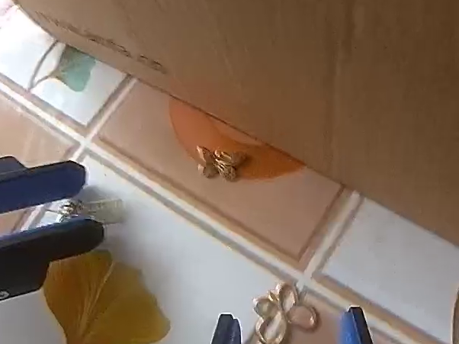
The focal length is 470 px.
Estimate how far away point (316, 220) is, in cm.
17.6
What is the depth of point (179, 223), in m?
0.180
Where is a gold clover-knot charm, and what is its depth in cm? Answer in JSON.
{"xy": [284, 314], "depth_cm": 16.6}
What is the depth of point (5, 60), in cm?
21.7
